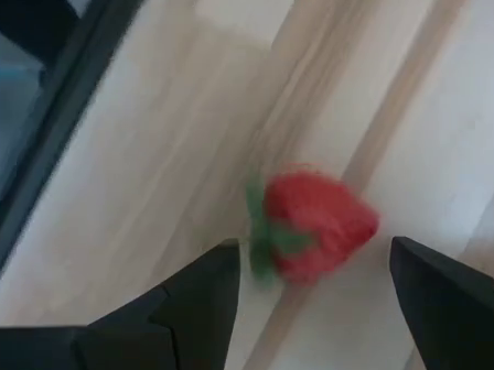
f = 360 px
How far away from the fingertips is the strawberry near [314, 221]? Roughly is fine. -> Roughly 0.01 metres.
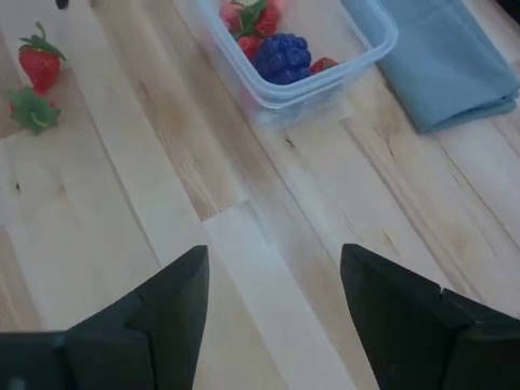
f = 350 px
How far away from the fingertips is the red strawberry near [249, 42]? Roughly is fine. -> Roughly 0.25 metres.
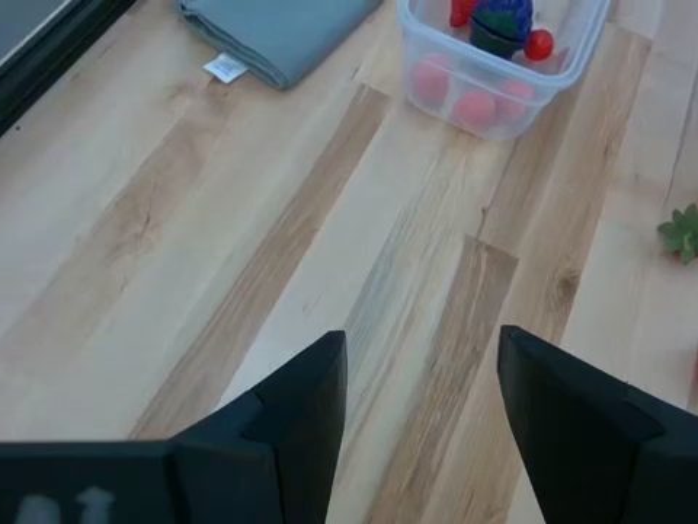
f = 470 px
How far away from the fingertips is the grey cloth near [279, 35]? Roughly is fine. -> Roughly 0.33 metres.
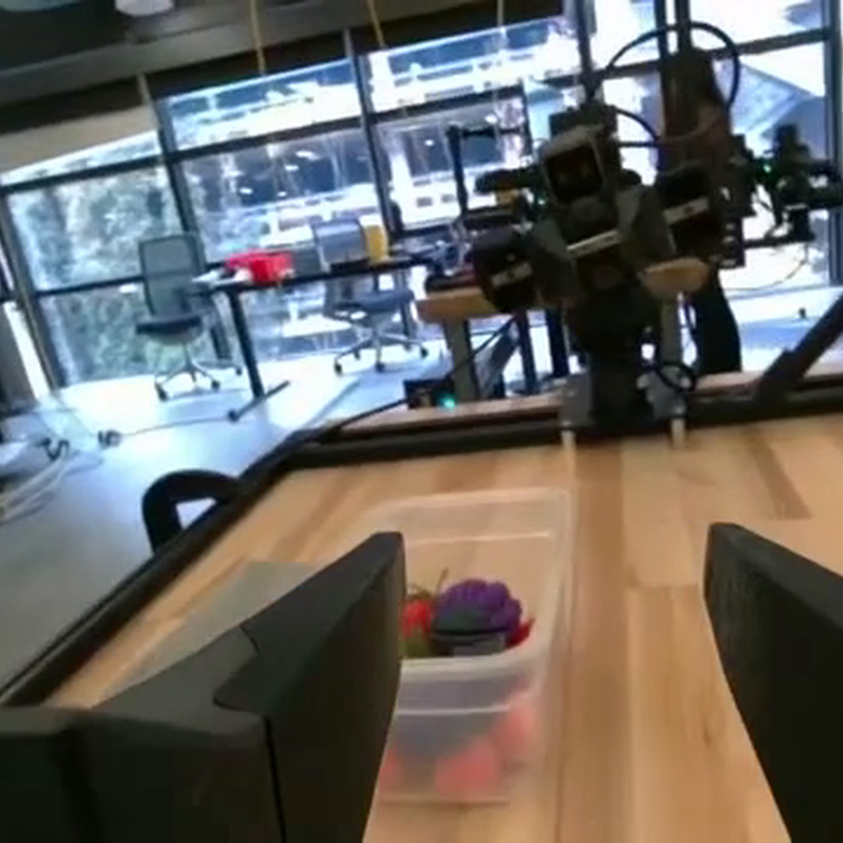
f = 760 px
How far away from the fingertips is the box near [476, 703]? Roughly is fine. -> Roughly 0.21 metres.
